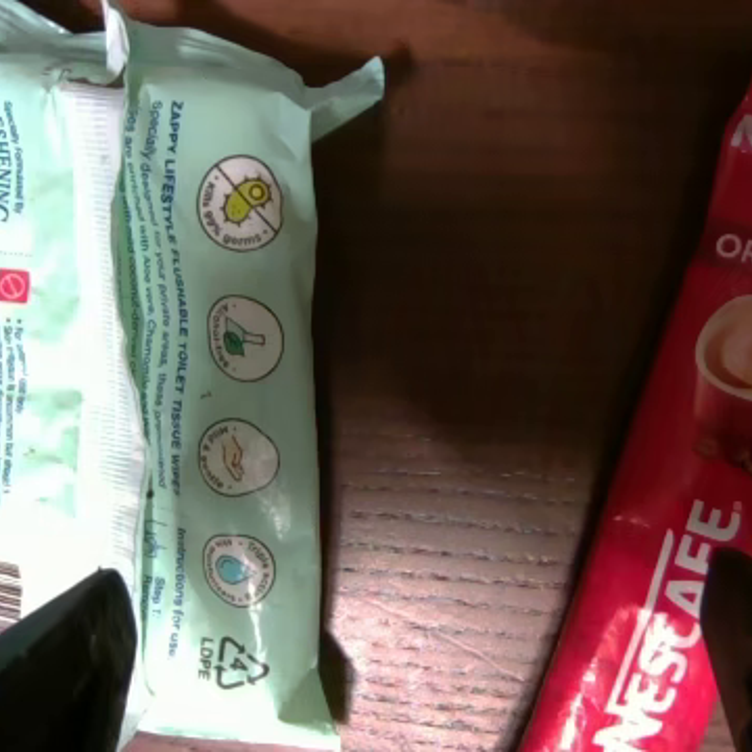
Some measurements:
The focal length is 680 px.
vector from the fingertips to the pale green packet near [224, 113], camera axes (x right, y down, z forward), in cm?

(-2.4, -7.1, -0.1)

